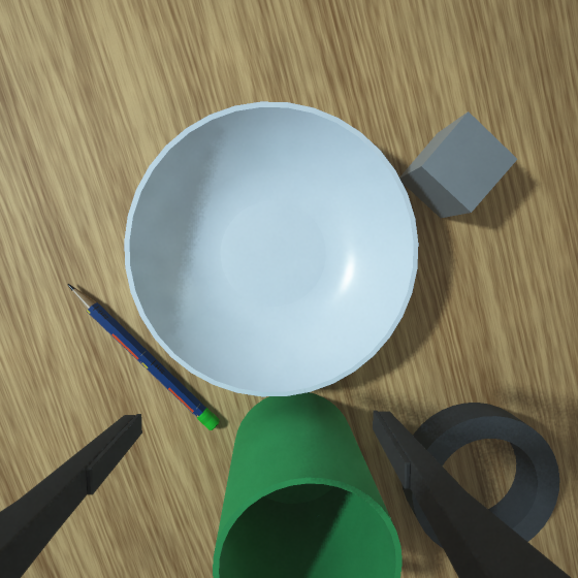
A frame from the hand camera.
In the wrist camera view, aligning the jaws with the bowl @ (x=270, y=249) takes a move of 0.2 cm right and 7.2 cm up.
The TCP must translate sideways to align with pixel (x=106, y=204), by 11.2 cm left.
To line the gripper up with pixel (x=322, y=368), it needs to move 3.6 cm right.
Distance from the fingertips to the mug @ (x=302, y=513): 16.9 cm.
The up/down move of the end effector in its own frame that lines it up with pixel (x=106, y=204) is 10.2 cm up.
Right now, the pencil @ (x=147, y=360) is 14.4 cm from the gripper tips.
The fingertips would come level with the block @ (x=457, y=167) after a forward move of 8.6 cm.
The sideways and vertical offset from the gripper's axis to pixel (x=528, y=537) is 19.1 cm right and 13.9 cm down.
